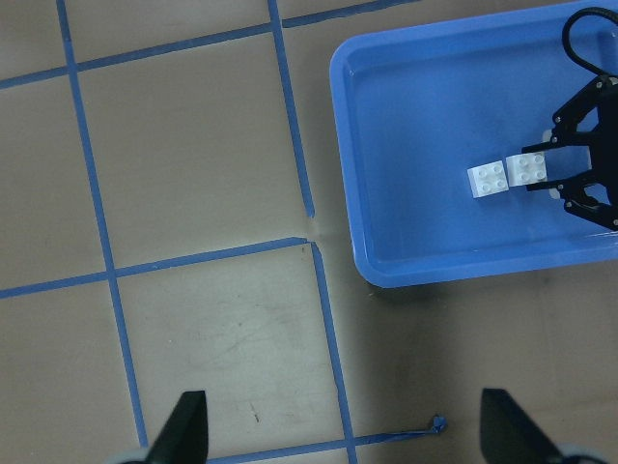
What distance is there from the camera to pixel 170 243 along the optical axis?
0.518 meters

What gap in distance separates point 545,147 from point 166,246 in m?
0.423

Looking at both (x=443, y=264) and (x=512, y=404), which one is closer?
(x=512, y=404)

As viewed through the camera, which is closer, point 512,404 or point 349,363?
point 512,404

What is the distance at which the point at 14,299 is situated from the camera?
531mm

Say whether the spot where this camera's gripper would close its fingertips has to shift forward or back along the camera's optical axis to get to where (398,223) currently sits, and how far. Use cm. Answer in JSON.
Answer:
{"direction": "forward", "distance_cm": 34.2}

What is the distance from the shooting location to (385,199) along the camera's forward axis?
0.502 m

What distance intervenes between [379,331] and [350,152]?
20.4 cm

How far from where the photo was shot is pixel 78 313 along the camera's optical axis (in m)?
0.528

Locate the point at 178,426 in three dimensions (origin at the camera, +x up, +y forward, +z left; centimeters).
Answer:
(-5.3, 12.1, 3.7)

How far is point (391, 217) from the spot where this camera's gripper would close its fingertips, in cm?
35.8

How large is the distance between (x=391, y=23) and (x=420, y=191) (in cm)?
18.9

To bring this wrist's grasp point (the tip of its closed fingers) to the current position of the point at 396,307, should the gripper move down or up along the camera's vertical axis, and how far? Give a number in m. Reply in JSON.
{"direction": "down", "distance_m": 0.028}

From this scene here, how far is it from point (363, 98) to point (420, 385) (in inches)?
13.01

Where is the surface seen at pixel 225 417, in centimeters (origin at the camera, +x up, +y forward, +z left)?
(-21.7, 52.3, 10.3)

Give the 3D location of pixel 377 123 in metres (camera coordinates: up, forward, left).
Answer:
(0.121, 0.499, -0.071)

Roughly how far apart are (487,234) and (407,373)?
0.593 ft

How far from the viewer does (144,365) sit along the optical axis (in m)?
0.526

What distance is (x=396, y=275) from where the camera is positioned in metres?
0.478

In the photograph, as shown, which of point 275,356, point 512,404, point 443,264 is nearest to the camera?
point 512,404

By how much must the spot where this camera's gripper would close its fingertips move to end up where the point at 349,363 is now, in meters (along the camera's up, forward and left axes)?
(-0.093, 0.352, -0.029)

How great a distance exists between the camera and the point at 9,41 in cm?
51.9

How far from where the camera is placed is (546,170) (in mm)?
464

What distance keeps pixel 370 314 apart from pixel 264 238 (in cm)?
14.9

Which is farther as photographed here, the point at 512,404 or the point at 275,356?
the point at 275,356

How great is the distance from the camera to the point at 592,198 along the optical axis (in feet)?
1.361

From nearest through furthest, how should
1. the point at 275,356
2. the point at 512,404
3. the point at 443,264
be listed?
1. the point at 512,404
2. the point at 443,264
3. the point at 275,356
